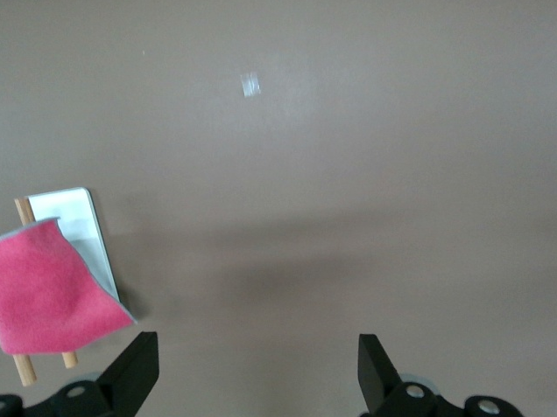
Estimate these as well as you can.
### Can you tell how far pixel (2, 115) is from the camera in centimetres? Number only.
51.8

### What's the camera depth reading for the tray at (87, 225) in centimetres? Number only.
54.0

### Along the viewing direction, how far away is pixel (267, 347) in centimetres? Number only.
57.5

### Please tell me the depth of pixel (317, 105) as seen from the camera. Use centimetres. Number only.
50.7

